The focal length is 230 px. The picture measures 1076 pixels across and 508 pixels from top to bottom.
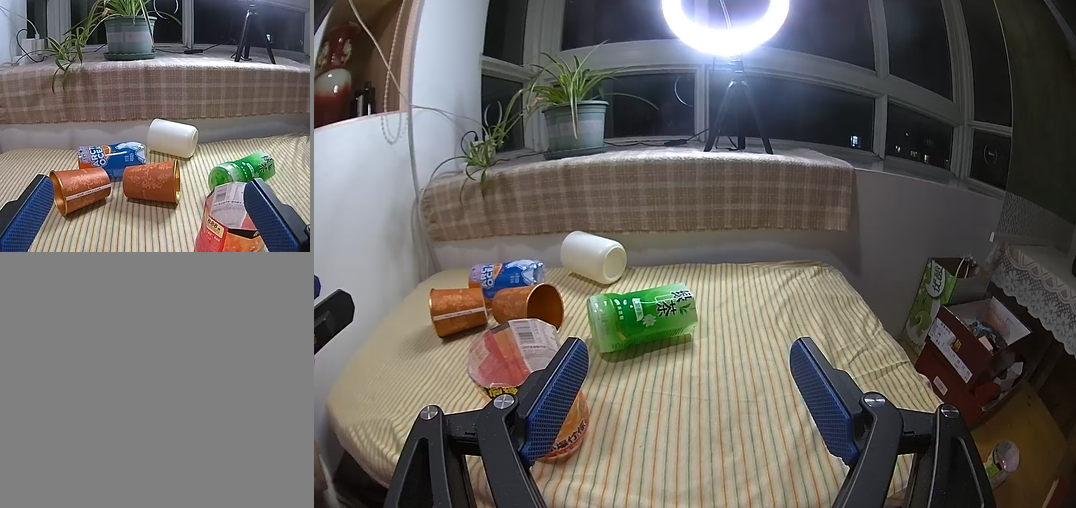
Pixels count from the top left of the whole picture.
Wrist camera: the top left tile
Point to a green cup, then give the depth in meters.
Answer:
[242, 169], 0.343 meters

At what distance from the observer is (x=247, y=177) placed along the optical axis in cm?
33.7

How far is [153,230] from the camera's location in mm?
307

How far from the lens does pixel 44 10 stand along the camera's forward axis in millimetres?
990

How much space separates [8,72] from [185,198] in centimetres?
48.9

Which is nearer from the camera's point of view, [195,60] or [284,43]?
[195,60]

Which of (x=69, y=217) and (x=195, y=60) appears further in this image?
(x=195, y=60)

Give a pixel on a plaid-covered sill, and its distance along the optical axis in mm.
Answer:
[153, 89], 523 mm

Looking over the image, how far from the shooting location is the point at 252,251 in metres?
0.198

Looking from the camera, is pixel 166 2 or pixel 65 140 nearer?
pixel 65 140

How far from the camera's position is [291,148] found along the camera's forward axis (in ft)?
1.630

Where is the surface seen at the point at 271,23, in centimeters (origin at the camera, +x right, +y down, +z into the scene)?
(75.7, -64.1, 124.6)

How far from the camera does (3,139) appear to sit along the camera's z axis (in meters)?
0.526

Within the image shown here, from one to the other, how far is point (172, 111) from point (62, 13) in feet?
3.039

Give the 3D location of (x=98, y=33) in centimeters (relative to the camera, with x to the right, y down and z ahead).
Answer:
(-31.0, -51.6, 119.4)

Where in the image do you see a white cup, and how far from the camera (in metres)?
(172, 137), 0.480 metres

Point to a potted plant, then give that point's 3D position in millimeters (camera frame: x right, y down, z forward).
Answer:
(129, 35), at (-65, -232, 562)

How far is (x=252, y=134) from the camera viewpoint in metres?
0.593

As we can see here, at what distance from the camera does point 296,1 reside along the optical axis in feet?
3.806

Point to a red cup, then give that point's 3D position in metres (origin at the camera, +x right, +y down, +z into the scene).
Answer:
(229, 237), at (0.070, 0.106, 0.195)

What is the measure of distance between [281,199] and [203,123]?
0.276m

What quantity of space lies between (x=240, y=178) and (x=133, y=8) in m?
0.475
